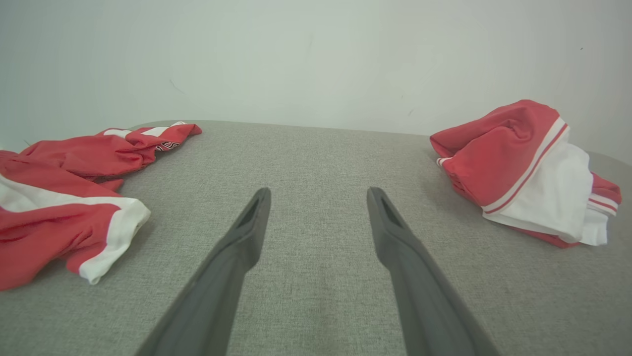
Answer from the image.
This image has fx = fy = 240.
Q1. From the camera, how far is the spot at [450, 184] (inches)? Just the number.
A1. 11.7

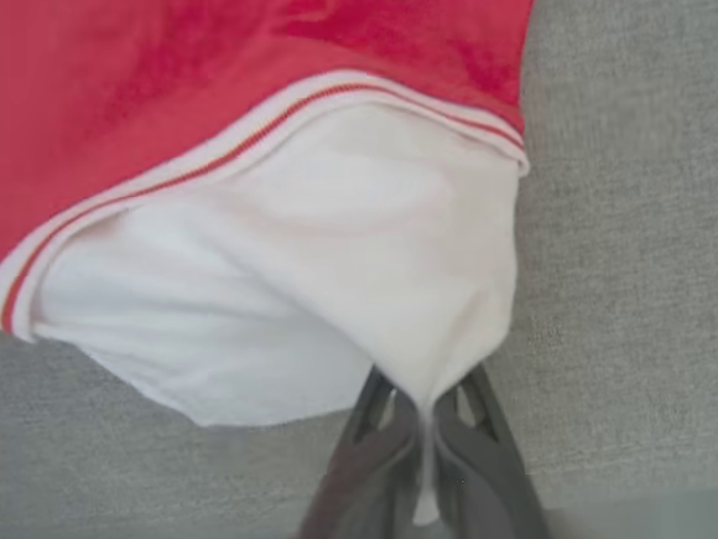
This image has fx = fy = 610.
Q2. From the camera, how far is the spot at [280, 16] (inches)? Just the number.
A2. 7.3

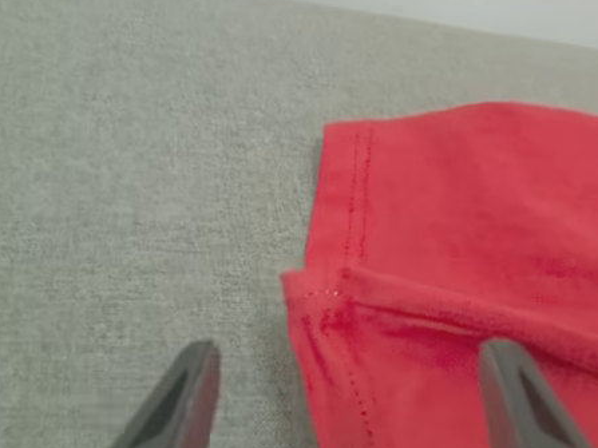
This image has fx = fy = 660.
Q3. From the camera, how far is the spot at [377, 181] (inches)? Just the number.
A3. 8.9

